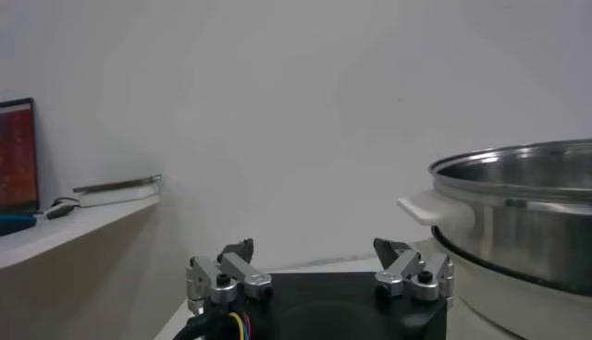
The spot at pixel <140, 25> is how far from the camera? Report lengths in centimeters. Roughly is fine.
64
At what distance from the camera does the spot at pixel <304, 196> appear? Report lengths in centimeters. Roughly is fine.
66
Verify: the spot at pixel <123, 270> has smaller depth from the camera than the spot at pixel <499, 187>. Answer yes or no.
No.
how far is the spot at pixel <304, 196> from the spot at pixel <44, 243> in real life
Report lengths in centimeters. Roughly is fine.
44
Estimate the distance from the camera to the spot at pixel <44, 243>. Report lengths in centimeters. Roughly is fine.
40
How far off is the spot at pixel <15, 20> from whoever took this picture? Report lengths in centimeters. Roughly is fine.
66
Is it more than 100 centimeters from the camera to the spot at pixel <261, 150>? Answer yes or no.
No.
